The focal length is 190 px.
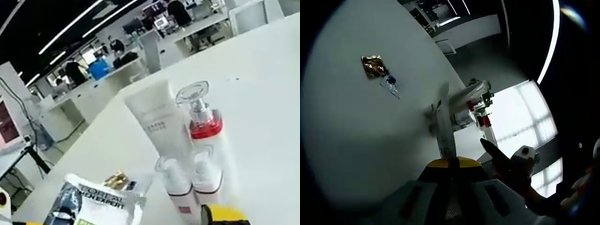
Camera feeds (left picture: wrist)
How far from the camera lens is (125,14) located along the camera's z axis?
204.12 inches

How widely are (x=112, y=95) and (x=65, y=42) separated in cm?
340.7

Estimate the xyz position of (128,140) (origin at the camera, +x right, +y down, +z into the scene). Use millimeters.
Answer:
(-65, 85, 584)

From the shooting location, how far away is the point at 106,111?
103.6 centimetres

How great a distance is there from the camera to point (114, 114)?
34.82 inches

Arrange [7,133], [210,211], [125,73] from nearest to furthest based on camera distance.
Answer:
1. [210,211]
2. [7,133]
3. [125,73]

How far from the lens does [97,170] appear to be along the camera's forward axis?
19.75 inches

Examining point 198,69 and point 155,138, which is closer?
point 155,138

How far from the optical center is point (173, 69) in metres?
1.067

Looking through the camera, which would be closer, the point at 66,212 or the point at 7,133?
the point at 66,212

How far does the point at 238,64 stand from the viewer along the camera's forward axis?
654 millimetres

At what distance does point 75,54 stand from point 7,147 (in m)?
5.006

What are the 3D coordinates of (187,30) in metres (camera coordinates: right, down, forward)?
(0.637, -1.229, 2.722)

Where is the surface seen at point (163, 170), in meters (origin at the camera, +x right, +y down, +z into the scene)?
(0.015, 0.058, 0.193)

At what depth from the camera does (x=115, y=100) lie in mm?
1133

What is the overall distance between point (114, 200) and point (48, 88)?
5.483 metres

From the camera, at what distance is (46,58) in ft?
16.010

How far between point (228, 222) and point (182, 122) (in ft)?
0.487

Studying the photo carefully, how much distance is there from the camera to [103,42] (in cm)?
540.5

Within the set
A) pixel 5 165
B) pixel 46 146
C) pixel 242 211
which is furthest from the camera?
pixel 46 146

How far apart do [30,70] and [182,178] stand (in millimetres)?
5821

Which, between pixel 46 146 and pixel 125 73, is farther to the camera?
pixel 46 146

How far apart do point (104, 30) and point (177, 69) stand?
16.585ft
